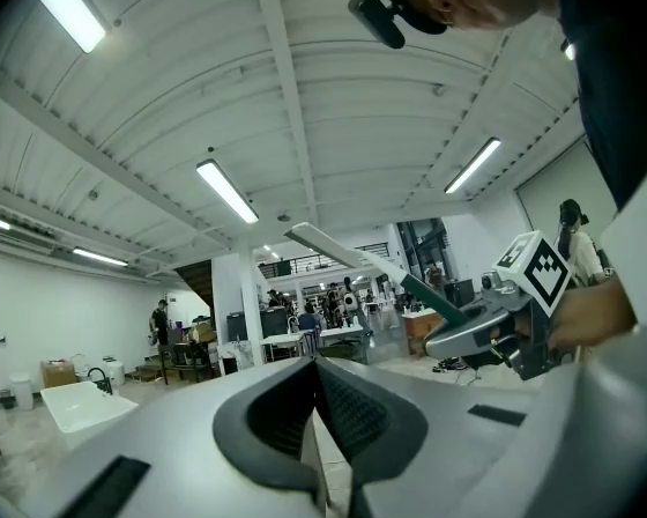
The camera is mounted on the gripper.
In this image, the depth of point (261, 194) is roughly 2449 mm.
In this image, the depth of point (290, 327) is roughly 3322 mm.
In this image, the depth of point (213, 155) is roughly 1554 mm.
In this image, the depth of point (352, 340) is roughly 3216 mm.
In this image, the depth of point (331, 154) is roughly 1981 mm.
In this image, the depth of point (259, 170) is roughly 1980 mm.
